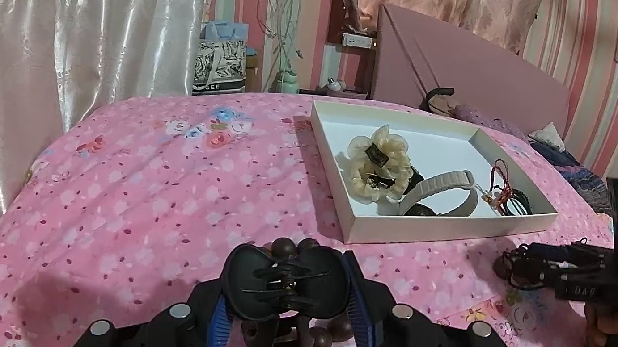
> I'm about to grab the cream fabric flower hair clip at column 380, row 168. How wide is it? (Unit: millimetres) Roughly is fine. Write numbers in words.
sixty-six millimetres
> Depth comparison between the cream fabric flower hair clip at column 380, row 168 and the shallow white cardboard tray at column 442, row 145: which is farther?
the shallow white cardboard tray
> closer one? the pink headboard at column 490, row 79 / the pink floral bedspread at column 134, row 208
the pink floral bedspread
